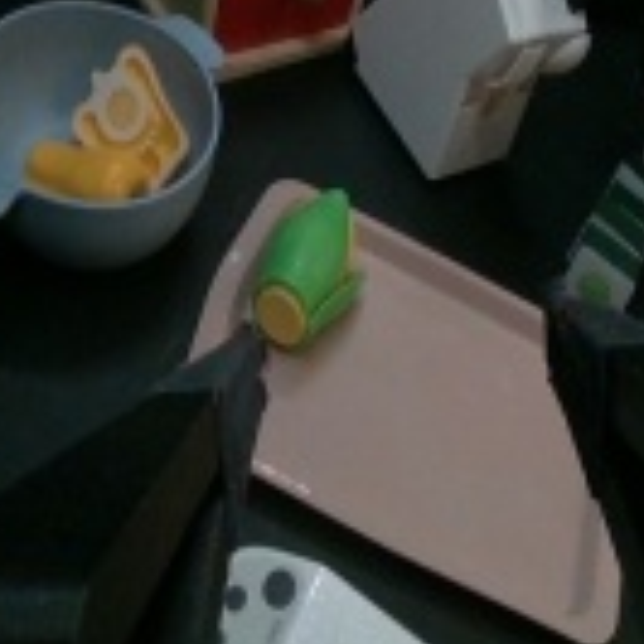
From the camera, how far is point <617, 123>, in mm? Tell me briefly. The range from the camera to point <617, 123> is 630 mm.
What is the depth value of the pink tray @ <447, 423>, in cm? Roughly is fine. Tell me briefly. From the lens, the pink tray @ <447, 423> is about 43 cm away.
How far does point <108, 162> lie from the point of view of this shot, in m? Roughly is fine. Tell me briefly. Point <108, 162> has a depth from the camera of 0.41 m.
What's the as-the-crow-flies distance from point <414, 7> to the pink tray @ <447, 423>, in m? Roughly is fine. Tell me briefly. distance from point <414, 7> to the pink tray @ <447, 423> is roughly 0.22 m
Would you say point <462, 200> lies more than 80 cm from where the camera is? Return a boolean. False
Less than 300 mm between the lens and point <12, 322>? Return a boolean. False
